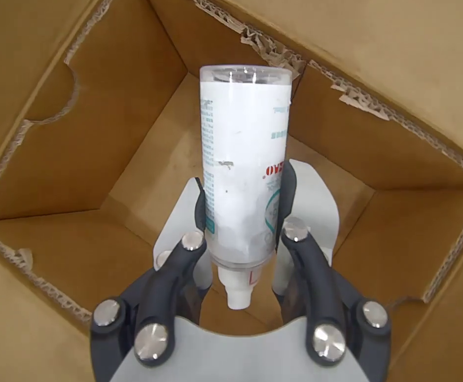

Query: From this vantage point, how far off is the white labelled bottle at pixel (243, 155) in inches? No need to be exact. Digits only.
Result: 4
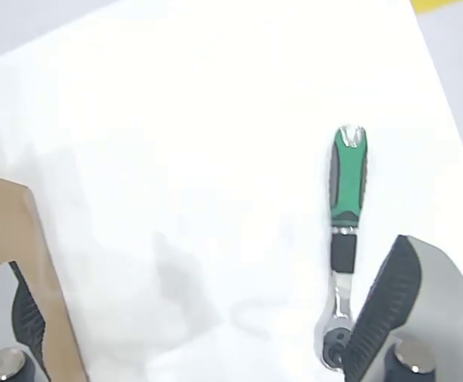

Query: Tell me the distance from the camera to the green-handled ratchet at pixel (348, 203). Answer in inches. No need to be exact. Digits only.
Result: 12
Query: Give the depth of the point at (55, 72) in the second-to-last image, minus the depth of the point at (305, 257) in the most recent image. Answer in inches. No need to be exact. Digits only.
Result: -6
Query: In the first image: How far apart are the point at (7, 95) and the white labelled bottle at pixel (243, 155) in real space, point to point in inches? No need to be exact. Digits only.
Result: 7
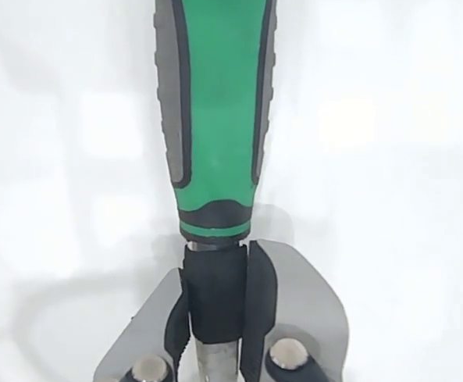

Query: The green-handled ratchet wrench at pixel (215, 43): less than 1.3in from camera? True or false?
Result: false
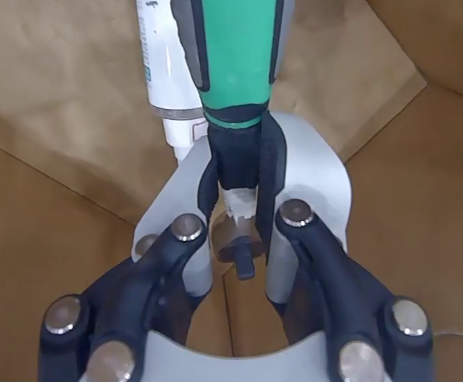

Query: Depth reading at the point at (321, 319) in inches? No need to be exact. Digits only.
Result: 3
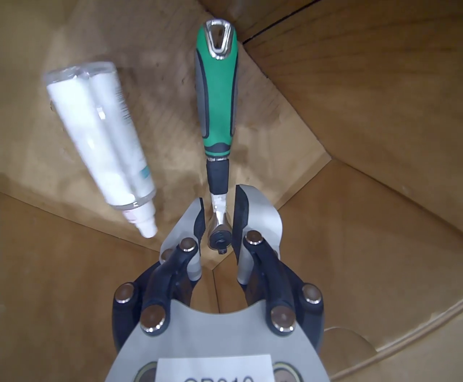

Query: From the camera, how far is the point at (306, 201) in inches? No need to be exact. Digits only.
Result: 8
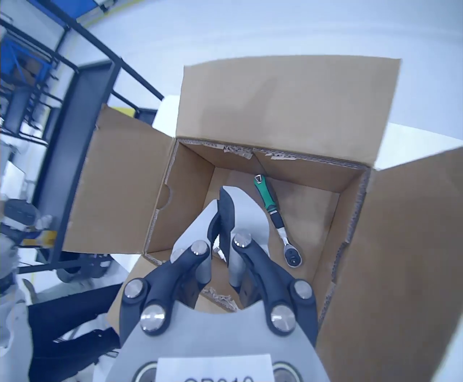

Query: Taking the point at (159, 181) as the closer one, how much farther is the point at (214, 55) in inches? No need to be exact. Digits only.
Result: 42
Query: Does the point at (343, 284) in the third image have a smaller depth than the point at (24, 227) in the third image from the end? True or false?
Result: true
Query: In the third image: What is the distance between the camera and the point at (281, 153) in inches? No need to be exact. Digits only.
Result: 5
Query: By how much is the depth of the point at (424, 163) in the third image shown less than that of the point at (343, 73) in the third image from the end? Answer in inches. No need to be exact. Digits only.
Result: 4
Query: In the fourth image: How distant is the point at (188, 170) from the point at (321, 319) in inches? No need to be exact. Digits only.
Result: 2
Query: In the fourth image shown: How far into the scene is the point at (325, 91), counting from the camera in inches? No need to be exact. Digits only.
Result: 9
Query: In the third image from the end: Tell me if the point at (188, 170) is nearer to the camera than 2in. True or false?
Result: false
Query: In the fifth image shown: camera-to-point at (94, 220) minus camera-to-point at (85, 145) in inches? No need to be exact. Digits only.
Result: 3
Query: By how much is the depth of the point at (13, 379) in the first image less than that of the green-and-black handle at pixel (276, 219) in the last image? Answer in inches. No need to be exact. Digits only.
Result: 8
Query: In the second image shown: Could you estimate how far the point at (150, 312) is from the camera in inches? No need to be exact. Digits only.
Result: 13
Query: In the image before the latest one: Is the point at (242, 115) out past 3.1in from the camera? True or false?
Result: true
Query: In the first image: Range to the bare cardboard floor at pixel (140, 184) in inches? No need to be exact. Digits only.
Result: 13
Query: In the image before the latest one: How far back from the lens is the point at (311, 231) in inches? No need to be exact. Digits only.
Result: 7
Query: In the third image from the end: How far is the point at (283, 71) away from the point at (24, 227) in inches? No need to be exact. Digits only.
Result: 7
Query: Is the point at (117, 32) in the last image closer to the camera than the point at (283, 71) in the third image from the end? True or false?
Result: false
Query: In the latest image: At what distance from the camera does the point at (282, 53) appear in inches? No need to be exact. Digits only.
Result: 45
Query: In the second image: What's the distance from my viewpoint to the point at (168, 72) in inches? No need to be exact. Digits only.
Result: 14
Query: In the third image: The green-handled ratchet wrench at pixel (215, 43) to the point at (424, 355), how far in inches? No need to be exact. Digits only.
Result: 5
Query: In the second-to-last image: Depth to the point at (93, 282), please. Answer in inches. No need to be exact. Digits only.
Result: 6
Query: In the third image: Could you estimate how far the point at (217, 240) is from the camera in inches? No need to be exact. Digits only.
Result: 4
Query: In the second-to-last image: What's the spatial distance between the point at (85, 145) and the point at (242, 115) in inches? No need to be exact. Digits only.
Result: 5
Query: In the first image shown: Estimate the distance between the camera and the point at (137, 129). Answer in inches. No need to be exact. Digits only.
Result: 11
